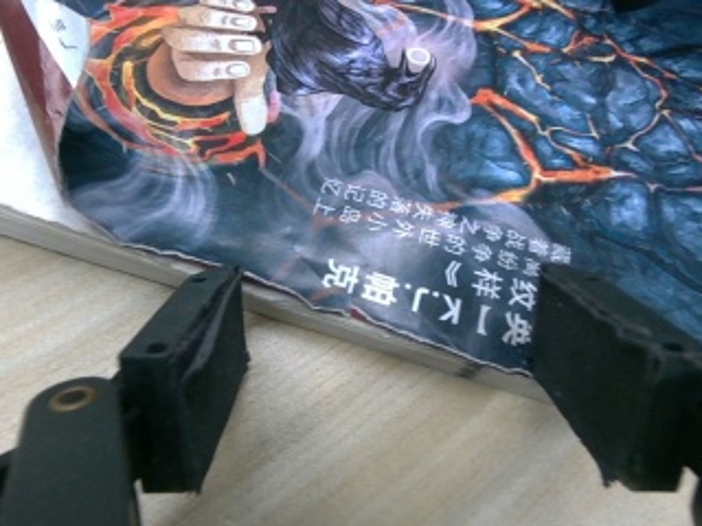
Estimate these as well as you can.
The spot at x=102, y=314 lies at roughly 4.2 inches from the camera.
Comparing the spot at x=82, y=86 with the spot at x=189, y=255, the object at greater depth is the spot at x=82, y=86.
The distance between the lens and the spot at x=343, y=286 is 4.3 inches.
In this image, the depth of the spot at x=391, y=136 is roughly 5.1 inches.
